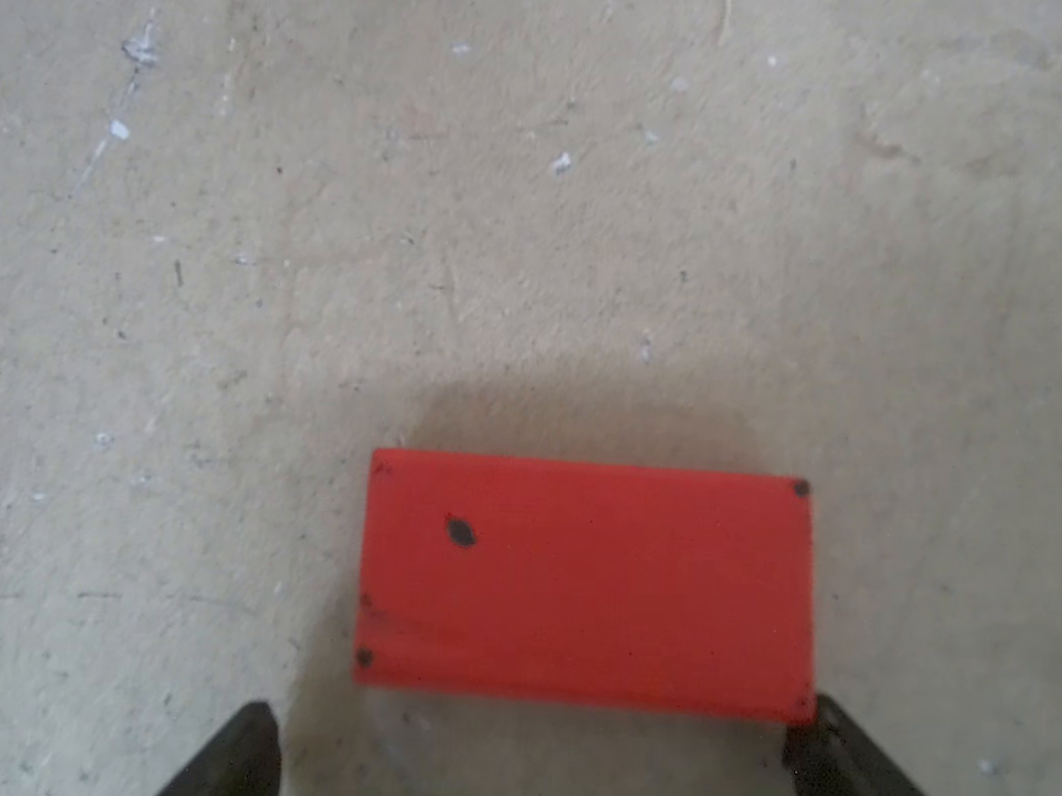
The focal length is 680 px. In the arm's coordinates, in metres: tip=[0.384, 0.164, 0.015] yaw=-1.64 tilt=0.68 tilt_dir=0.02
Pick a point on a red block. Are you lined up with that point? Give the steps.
Red block: pixel (548, 579)
Where the gripper would land if it went straight down: (524, 730)
Offset right in the picture ≈ 0.005 m
Offset up in the picture ≈ 0.021 m
Picture right, in the arm's axes = (cos(yaw), sin(yaw)) = (cos(-1.64), sin(-1.64)) = (-0.069, -0.998)
Picture up, in the arm's axes = (-sin(yaw), cos(yaw)) = (0.998, -0.069)
Move = offset right * picture right + offset up * picture up = 0.005 * (-0.069, -0.998) + 0.021 * (0.998, -0.069) = (0.021, -0.006) m
Target = tip + move = (0.384, 0.164) + (0.021, -0.006) = (0.405, 0.158) m
Length of the move = sqrt(0.021^2 + (-0.006)^2) = 0.022 m
Lined up (within 0.02 m)? 0.022 >= 0.02, so no
